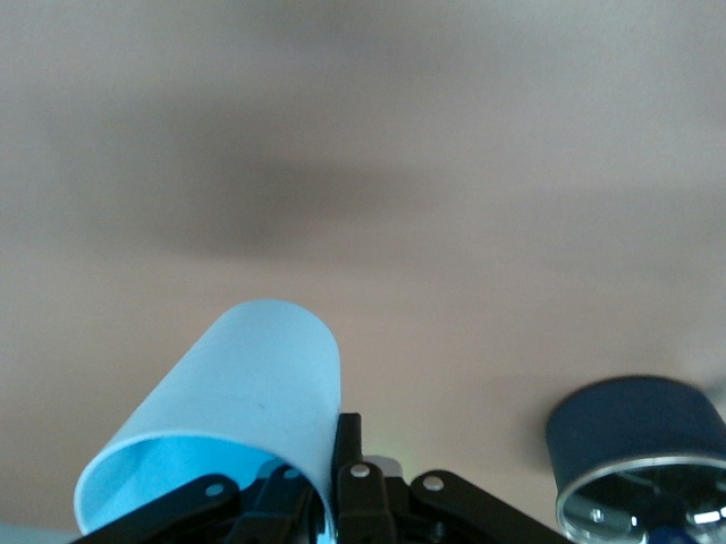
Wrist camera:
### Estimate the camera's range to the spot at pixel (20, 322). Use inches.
approx. 18.9 in

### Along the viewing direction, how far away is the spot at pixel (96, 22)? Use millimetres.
approx. 287 mm

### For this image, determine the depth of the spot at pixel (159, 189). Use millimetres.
approx. 356 mm

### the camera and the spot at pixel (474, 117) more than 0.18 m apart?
yes

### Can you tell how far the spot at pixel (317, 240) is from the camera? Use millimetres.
approx. 366 mm

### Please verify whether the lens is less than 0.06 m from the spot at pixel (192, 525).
no

